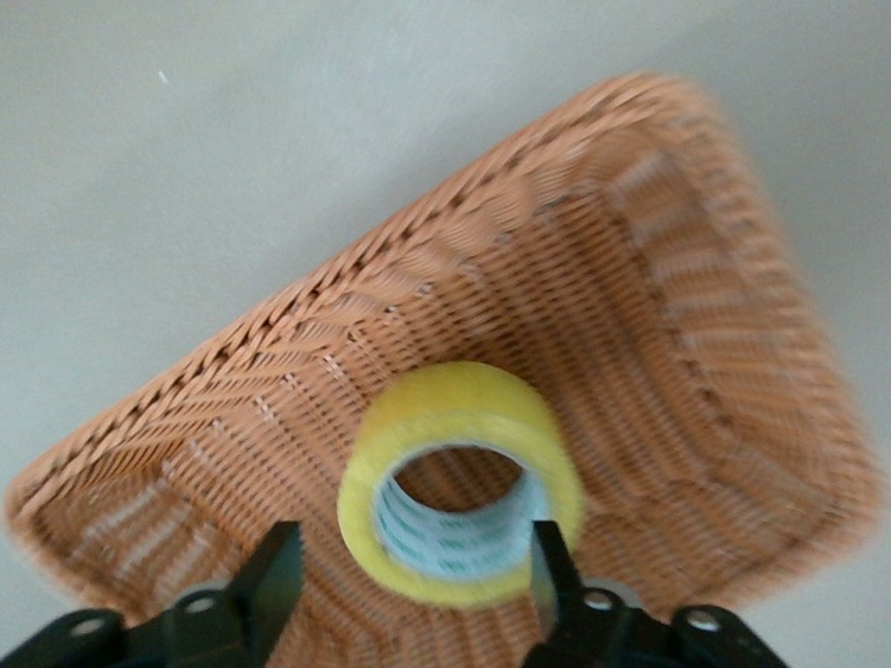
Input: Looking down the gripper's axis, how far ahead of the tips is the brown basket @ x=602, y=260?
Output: 98 mm
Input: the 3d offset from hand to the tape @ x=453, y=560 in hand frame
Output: 12 mm to the right, 54 mm down, 95 mm forward
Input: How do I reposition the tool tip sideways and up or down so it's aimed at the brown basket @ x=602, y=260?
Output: 82 mm to the right, 91 mm up
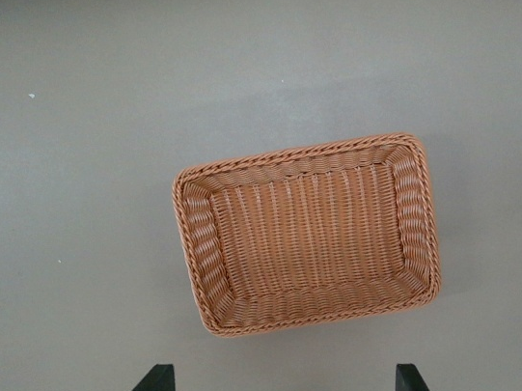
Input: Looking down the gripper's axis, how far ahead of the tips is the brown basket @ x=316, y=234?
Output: 403 mm
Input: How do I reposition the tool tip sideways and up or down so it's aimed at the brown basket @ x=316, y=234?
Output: 20 mm to the right, 22 mm up
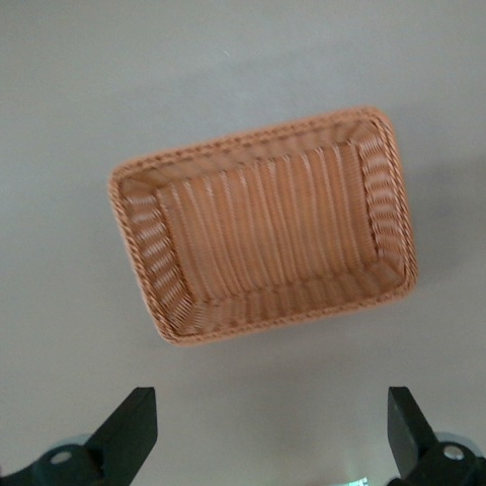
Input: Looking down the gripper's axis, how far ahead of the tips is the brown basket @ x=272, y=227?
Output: 373 mm
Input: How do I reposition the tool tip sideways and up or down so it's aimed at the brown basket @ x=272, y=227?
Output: 24 mm to the left, 57 mm up
